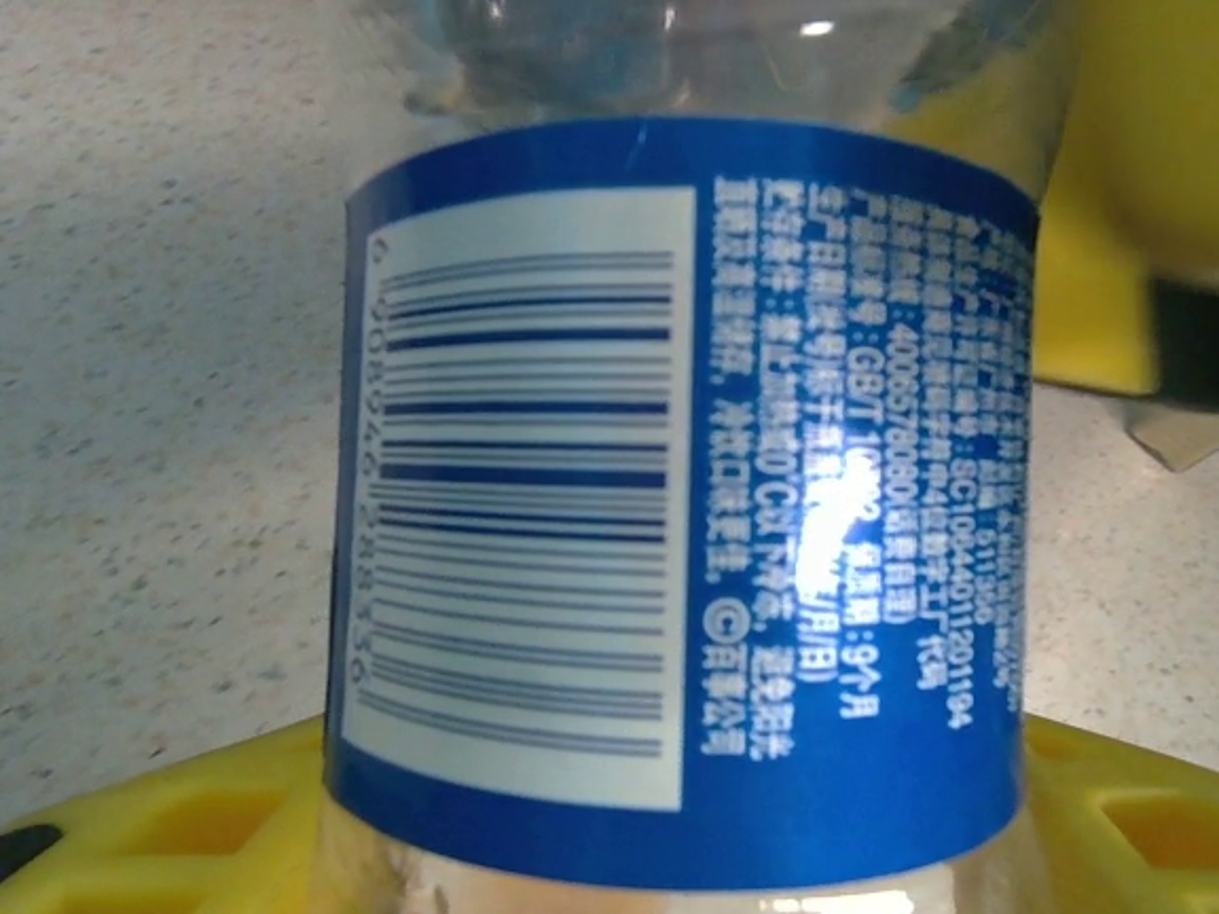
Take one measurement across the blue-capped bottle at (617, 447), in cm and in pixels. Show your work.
Real size ≈ 5.6 cm
Endpoints: (340, 444), (1026, 452)
Apparent size = √((1026 - 340)² + (452 - 444)²) = 686 px
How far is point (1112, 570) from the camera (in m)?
0.41
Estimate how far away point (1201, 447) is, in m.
0.48
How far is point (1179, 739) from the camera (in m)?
0.36
